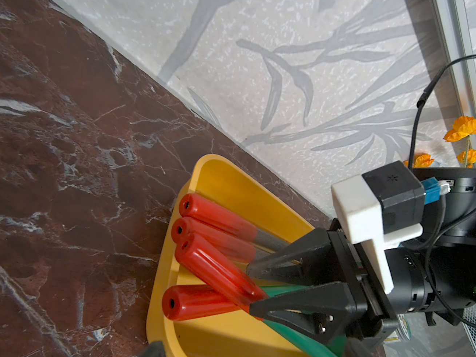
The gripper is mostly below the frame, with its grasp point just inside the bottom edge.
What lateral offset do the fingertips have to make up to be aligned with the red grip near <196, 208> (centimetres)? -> Left: 5.6 centimetres
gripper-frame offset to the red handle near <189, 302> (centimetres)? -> Left: 5.0 centimetres / down: 5.4 centimetres / forward: 7.8 centimetres
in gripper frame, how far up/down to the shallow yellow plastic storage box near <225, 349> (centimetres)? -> Down: 19.4 centimetres
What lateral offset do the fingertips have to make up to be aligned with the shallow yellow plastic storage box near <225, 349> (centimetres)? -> Left: 3.7 centimetres
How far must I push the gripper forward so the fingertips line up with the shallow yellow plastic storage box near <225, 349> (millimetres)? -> 142 millimetres
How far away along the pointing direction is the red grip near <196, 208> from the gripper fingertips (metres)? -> 0.150 metres
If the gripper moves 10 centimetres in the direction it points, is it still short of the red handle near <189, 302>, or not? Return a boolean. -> False
